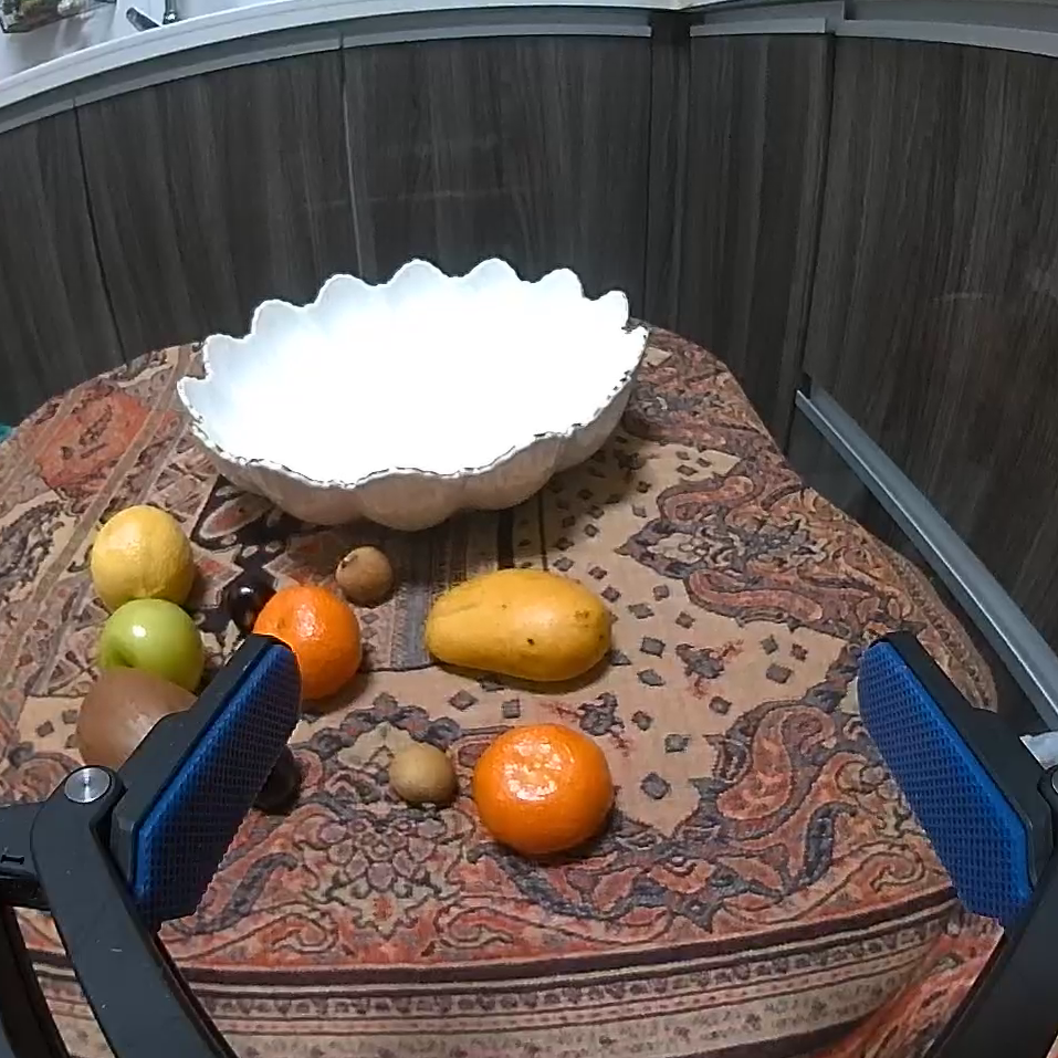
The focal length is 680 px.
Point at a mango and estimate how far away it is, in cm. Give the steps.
Position in the image: (515, 624)
Edges: (508, 675), (530, 569)
Size in the image = √((530 - 508)² + (675 - 569)²) = 108 px
Actual size ≈ 4.4 cm
Distance from the camera = focal length × actual size / size in the image = 680 × 4.4 / 108 = 27.7 cm
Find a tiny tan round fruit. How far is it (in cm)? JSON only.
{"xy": [423, 778], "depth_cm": 20.8}
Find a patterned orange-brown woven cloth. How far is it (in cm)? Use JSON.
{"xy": [762, 943], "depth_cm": 16.6}
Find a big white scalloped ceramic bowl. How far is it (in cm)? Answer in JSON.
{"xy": [417, 399], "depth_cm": 45.9}
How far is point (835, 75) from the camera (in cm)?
46.9
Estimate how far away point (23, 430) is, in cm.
42.6
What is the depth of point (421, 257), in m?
0.880
